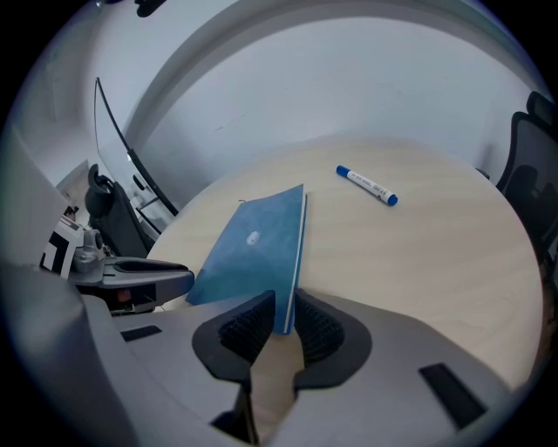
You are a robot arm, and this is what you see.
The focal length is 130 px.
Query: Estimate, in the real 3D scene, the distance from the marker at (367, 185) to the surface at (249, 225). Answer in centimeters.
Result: 20.6
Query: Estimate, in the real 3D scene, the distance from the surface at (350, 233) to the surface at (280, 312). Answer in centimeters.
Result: 12.0
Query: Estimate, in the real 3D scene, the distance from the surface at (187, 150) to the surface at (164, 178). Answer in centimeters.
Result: 56.8
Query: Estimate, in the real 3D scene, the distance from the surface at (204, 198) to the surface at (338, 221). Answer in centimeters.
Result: 50.3
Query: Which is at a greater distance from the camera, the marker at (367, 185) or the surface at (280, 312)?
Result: marker at (367, 185)
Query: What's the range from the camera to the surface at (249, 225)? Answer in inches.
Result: 8.6
